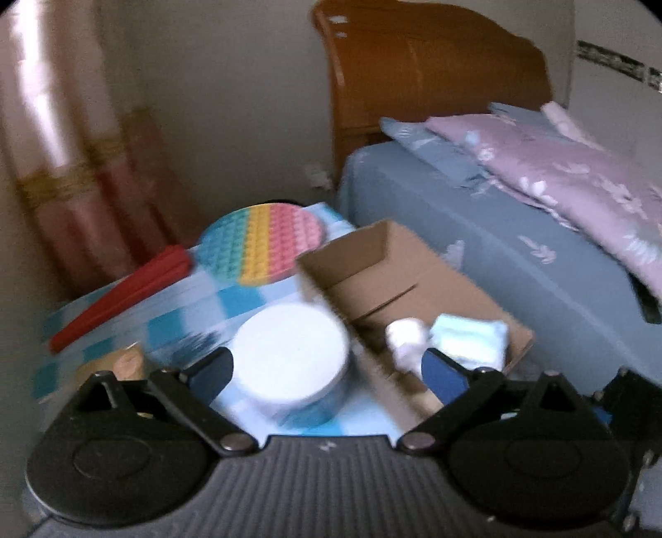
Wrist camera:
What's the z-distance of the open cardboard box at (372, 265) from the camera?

397 millimetres

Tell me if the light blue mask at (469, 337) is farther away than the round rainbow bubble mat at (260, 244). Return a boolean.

False

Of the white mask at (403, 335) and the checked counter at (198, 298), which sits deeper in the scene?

The checked counter

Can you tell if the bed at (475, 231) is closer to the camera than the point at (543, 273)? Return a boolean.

False

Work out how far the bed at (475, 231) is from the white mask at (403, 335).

501 millimetres

